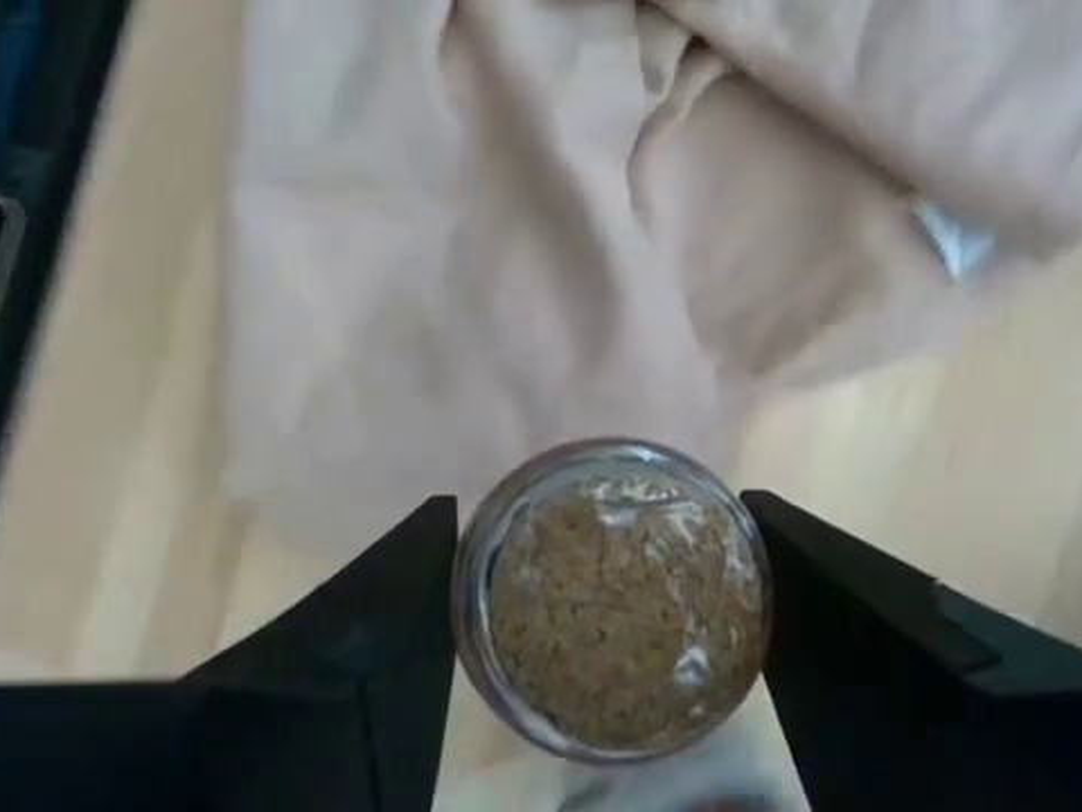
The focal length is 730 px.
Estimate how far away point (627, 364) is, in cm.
19.1
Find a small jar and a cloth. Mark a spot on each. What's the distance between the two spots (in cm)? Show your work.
Small jar: pixel (612, 565), depth ≈ 8.2 cm
Cloth: pixel (582, 237), depth ≈ 19.7 cm
Offset in the image plane ≈ 6.3 cm
Depth offset = 19.7 - 8.2 = 11.5 cm
Total distance = √(offset in the image plane² + depth offset²) = √(6.3² + 11.5²) = 13.1 cm
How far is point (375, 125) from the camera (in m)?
0.21
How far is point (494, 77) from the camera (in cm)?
20.8
